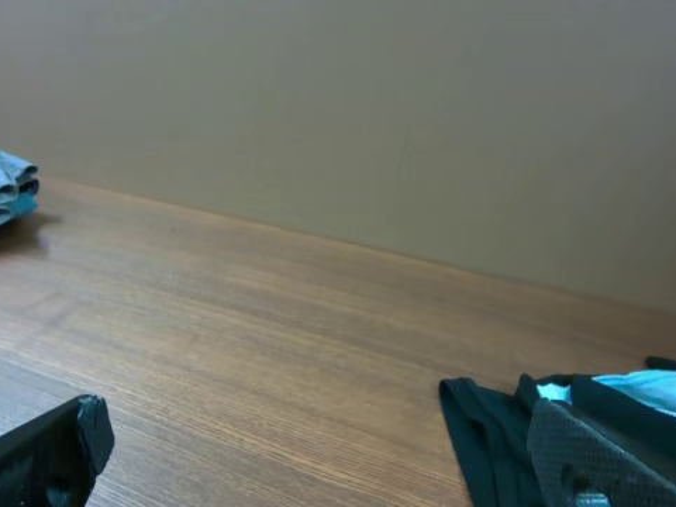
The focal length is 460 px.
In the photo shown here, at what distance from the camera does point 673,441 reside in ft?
1.160

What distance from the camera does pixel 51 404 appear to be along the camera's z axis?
326 mm

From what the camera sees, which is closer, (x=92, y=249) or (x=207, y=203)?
(x=92, y=249)

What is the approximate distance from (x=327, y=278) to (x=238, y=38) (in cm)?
33.4

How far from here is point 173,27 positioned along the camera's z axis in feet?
2.000

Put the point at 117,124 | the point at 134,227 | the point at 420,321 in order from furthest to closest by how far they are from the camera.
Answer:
1. the point at 117,124
2. the point at 134,227
3. the point at 420,321

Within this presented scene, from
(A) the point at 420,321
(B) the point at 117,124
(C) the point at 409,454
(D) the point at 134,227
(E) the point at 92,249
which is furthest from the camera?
(B) the point at 117,124

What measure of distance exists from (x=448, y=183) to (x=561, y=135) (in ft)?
0.446

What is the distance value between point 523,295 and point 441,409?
25.7 cm

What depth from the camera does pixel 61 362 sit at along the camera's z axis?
0.366 m

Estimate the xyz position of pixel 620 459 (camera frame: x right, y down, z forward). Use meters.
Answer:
(0.043, 0.031, 0.070)

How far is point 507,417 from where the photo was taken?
0.353 meters

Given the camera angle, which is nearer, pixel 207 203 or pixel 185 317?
pixel 185 317

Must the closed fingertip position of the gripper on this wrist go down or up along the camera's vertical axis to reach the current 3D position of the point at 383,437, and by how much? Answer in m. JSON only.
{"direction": "down", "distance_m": 0.102}

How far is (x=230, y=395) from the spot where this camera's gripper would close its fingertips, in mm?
287

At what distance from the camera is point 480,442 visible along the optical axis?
33.8cm

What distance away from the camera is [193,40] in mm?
609

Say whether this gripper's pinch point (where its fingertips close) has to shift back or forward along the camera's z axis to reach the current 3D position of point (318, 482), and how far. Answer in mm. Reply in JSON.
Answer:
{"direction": "forward", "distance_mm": 203}

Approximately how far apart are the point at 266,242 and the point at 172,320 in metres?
0.212

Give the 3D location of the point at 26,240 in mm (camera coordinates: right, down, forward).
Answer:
(-391, -17, 555)

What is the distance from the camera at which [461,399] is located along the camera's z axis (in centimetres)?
37.0

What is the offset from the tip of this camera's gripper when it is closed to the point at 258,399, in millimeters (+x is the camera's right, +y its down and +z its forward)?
(-59, 80, 263)

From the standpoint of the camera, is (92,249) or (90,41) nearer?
(92,249)

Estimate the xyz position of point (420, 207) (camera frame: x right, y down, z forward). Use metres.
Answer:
(0.108, -0.060, 0.608)

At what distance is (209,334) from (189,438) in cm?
12.4

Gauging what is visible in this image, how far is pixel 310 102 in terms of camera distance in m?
0.596

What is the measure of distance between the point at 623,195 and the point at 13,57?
0.900 m
